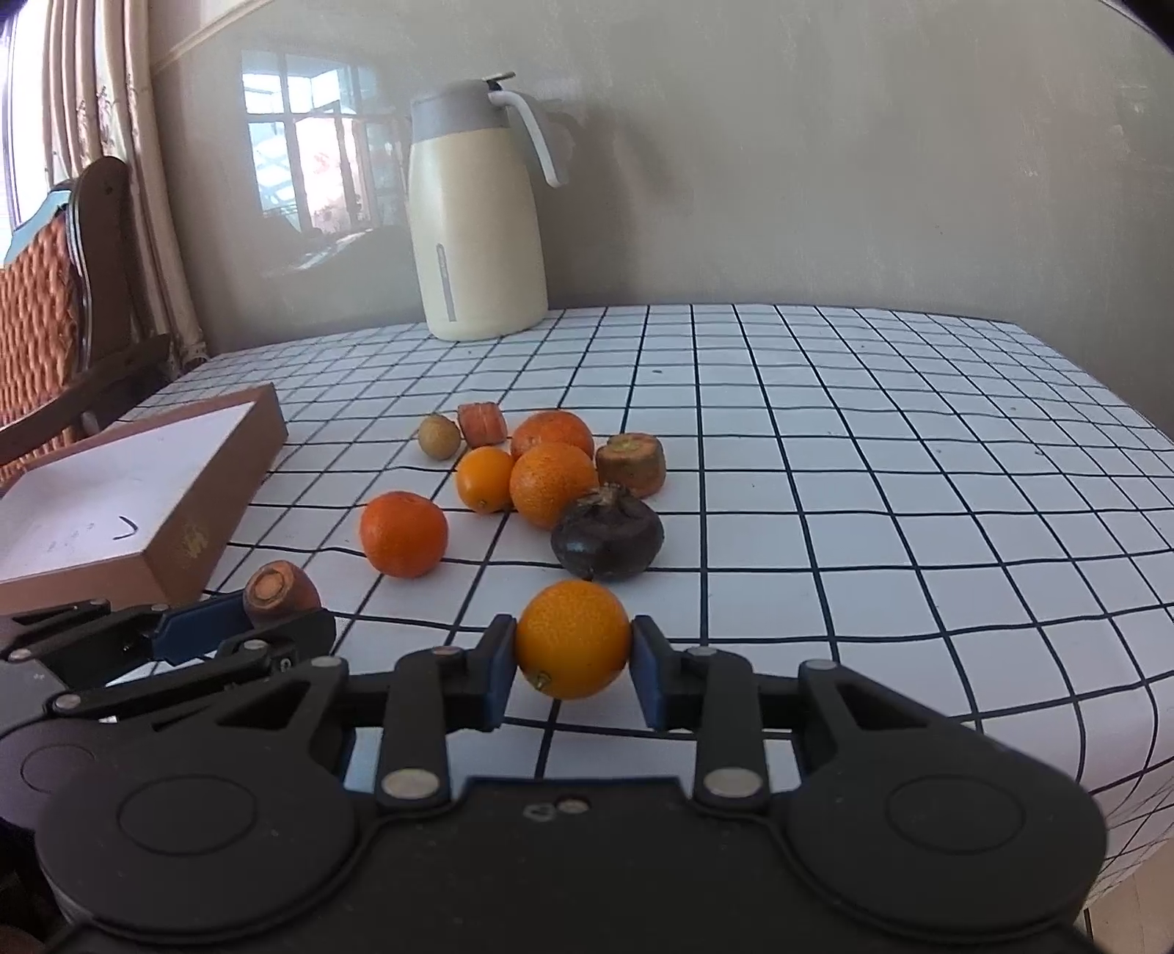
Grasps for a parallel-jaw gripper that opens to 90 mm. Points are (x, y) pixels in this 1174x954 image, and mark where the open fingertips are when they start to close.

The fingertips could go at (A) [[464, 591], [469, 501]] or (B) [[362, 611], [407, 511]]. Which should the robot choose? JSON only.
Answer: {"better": "B", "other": "slips"}

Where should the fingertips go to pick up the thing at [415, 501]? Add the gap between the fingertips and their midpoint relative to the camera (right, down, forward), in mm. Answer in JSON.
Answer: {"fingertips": [[354, 573], [464, 533]], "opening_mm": 54, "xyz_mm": [-76, 24, 240]}

